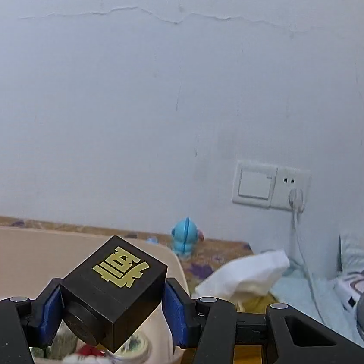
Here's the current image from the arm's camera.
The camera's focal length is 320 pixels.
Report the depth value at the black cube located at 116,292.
4.6 inches

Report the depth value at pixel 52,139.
24.4 inches

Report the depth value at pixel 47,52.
22.5 inches

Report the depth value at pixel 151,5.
22.3 inches

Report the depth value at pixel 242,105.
24.8 inches

